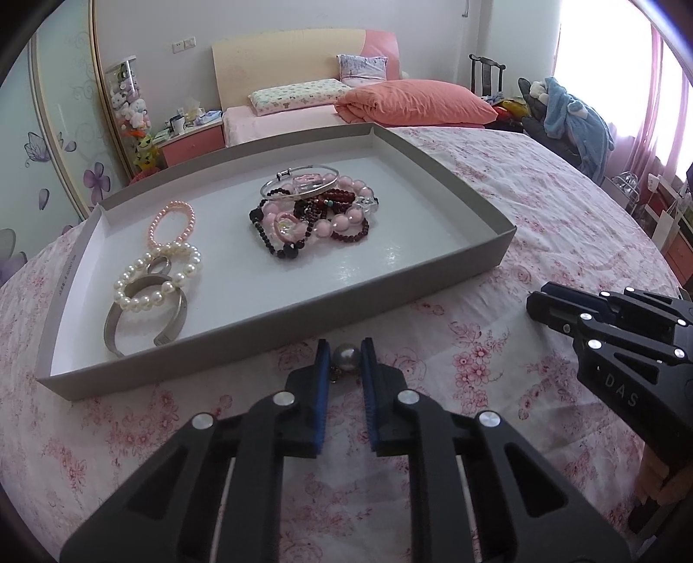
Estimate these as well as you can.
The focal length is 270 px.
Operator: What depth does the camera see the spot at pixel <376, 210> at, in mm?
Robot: 193 millimeters from the camera.
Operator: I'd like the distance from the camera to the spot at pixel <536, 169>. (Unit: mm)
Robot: It's 294 millimeters away.
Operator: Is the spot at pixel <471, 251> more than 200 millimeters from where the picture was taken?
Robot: Nope
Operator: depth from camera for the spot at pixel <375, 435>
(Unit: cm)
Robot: 6.4 centimeters from the camera.
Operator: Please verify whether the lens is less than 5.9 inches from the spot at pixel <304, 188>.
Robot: Nope
